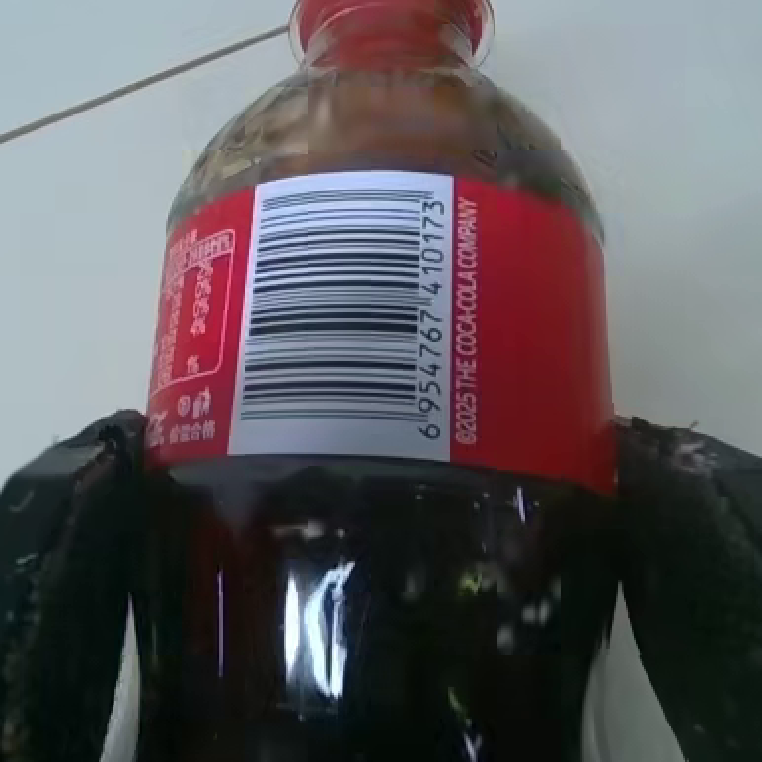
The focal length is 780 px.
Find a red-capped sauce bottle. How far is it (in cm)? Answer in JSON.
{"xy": [376, 603], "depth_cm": 7.1}
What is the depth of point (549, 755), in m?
0.072
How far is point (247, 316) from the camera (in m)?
0.081
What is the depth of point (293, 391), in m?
0.076
